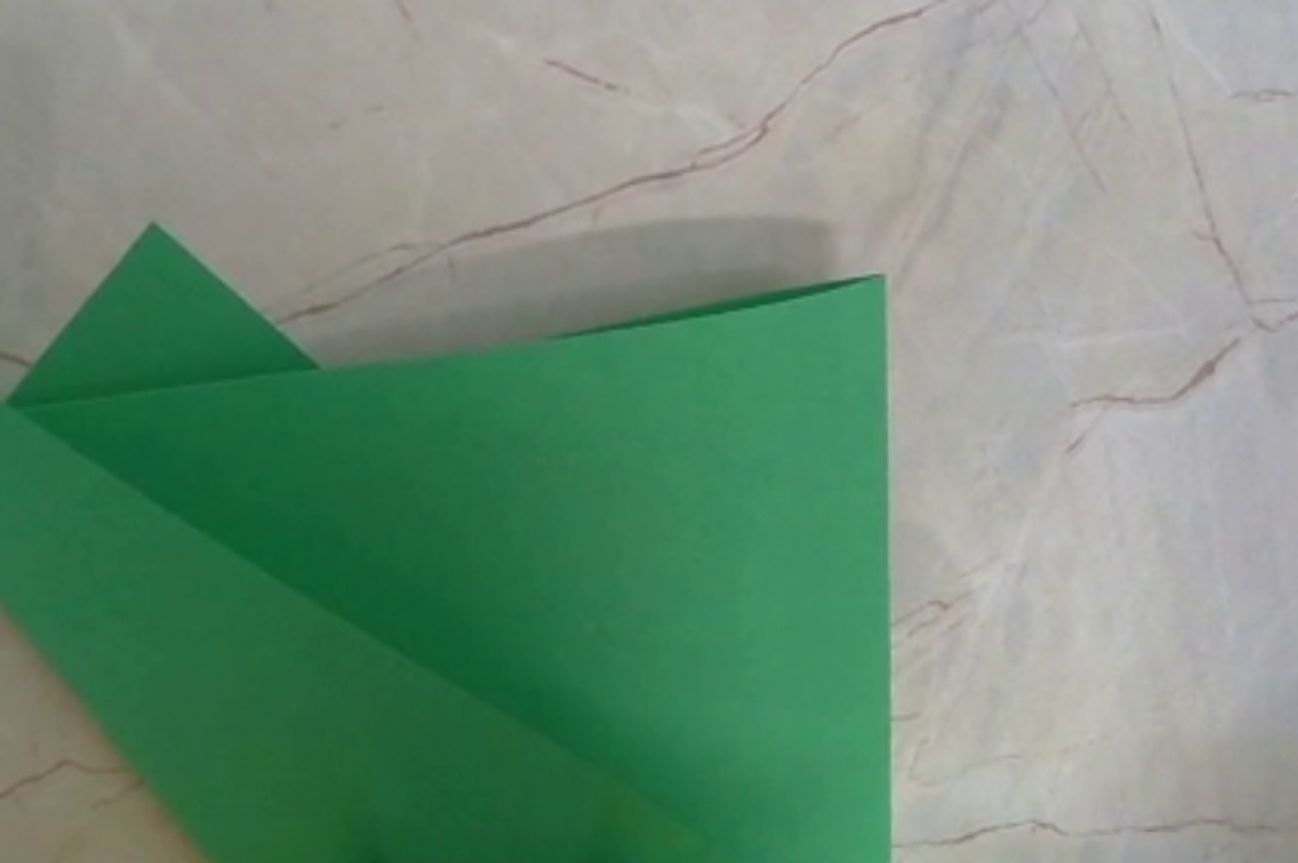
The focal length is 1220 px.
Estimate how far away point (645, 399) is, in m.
0.098
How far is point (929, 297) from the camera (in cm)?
11.8
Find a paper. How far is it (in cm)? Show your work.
Position in the image: (488, 630)
Edges: (191, 830), (857, 284)
Span in the image = sqrt((857 - 191)^2 + (830 - 284)^2) = 861 px
Actual span: about 7.2 cm
Distance from the camera = focal length * actual span / span in the image = 1220 * 7.2 / 861 = 10.2 cm
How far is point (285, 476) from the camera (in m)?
0.088
